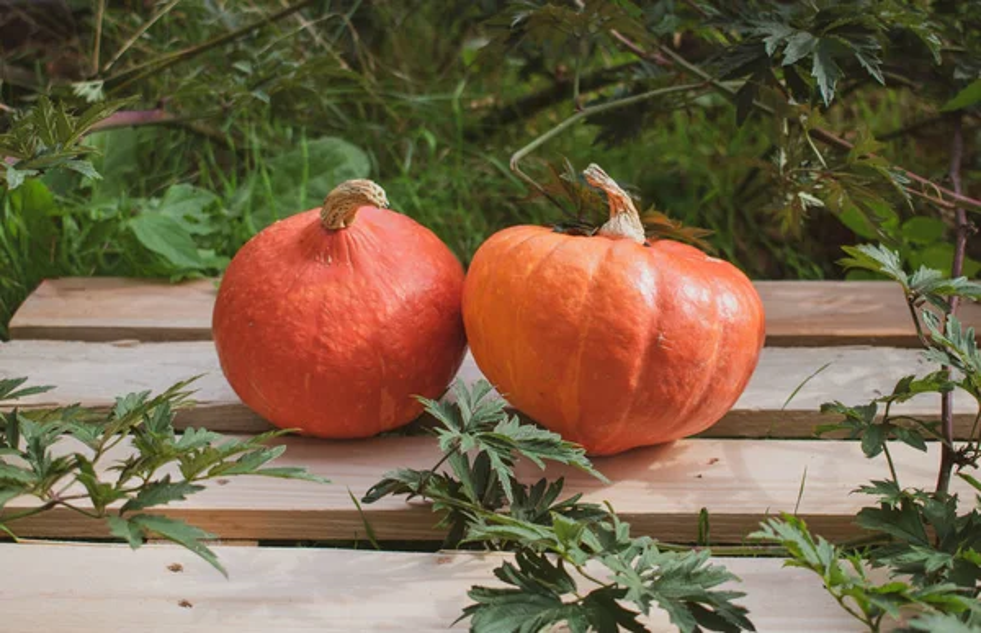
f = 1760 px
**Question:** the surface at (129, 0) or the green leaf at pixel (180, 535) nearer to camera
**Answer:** the green leaf at pixel (180, 535)

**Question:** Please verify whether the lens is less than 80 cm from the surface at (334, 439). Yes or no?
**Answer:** no

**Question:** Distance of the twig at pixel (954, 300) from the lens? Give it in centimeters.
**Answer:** 114 cm

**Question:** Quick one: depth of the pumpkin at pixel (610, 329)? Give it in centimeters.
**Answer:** 105 cm

